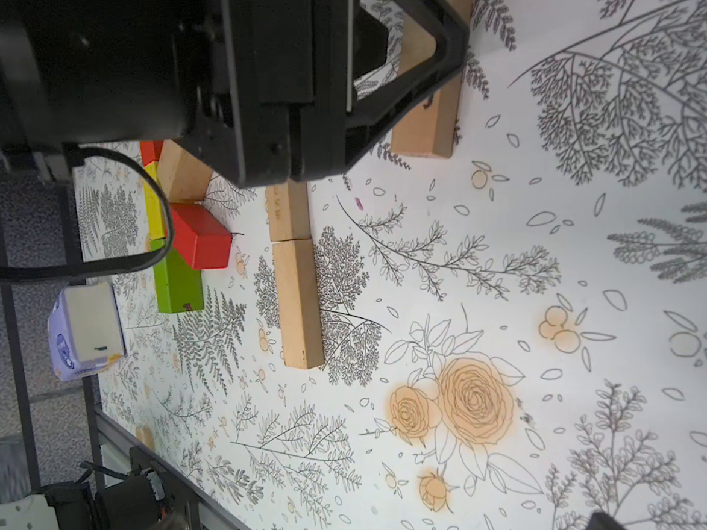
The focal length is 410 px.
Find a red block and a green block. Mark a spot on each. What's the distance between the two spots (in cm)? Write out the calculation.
Red block: pixel (203, 240), depth ≈ 30.7 cm
Green block: pixel (175, 278), depth ≈ 35.1 cm
Offset across the image ≈ 5.0 cm
Depth offset = 35.1 − 30.7 = 4.4 cm
Distance = √(offset across the image² + depth offset²) = √(5.0² + 4.4²) = 6.7 cm
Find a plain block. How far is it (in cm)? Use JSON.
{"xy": [296, 276], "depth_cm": 24.7}
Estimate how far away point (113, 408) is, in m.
0.638
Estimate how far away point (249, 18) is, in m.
0.087
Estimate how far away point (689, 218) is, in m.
0.127
